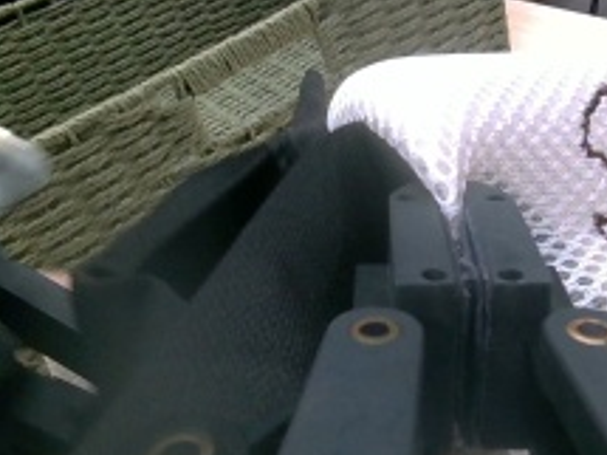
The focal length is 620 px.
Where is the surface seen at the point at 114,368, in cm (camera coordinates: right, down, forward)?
(-3.2, 2.4, 11.1)

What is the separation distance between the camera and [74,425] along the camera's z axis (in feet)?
0.421

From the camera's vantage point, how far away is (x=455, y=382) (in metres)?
0.087

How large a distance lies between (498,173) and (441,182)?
1.74 inches

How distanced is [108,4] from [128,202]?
0.277m

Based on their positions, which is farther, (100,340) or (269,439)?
(100,340)

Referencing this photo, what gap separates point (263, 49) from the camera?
335mm

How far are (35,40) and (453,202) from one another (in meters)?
0.497

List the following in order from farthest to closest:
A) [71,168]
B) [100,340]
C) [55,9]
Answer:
1. [55,9]
2. [71,168]
3. [100,340]

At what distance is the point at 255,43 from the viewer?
0.332m

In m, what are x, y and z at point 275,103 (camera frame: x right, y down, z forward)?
(-0.015, -0.072, 0.357)

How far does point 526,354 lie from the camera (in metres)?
0.080

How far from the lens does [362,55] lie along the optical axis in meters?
0.370

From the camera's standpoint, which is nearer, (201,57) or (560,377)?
(560,377)

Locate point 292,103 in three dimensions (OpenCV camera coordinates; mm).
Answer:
(-5, -72, 358)

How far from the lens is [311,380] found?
0.213 feet

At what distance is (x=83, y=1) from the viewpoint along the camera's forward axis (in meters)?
0.526

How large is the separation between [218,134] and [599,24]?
0.337 meters

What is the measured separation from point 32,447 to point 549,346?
10.4 cm

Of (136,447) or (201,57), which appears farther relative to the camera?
(201,57)

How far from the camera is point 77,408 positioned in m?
0.118

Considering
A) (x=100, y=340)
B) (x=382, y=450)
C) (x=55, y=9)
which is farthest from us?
(x=55, y=9)

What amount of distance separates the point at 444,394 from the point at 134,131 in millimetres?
266
